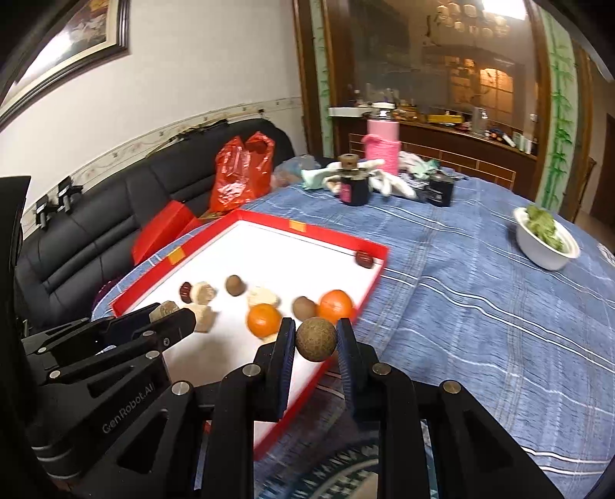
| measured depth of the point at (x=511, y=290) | 22.8 cm |
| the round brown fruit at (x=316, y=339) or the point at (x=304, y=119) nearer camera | the round brown fruit at (x=316, y=339) |
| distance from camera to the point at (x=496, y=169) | 80.6 cm |
